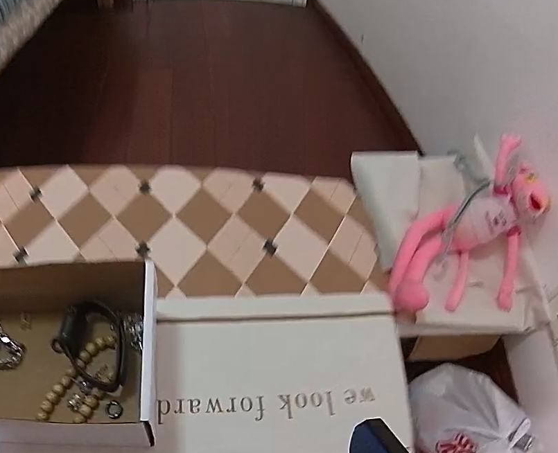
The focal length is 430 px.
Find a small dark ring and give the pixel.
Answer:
(114, 409)

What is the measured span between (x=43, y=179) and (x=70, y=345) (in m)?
0.232

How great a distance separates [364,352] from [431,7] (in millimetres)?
1149

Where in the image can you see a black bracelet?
(96, 345)

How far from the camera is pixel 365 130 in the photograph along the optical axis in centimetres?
144.1

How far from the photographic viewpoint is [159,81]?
4.737 ft

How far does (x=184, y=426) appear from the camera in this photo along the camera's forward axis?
0.289m

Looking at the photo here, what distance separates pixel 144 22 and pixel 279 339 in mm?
1918

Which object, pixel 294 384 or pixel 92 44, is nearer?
pixel 294 384

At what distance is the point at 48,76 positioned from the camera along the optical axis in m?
1.405

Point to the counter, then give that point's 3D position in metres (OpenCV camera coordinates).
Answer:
(231,217), at (-0.048, -0.009, 0.435)

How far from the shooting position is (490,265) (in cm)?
81.7

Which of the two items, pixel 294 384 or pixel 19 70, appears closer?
pixel 294 384

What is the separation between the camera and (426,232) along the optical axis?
32.64 inches

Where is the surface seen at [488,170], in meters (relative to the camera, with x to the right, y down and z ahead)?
(0.466, -0.138, 0.860)

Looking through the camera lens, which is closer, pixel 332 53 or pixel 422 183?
pixel 422 183

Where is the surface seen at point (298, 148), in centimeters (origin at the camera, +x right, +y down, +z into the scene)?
(6.5, -23.8, 129.9)

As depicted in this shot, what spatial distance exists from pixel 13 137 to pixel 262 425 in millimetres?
1254

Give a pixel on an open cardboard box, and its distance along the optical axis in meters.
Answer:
(145, 356), 0.247 meters

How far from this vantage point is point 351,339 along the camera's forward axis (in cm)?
36.8

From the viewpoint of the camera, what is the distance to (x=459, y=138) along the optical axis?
106.6 centimetres
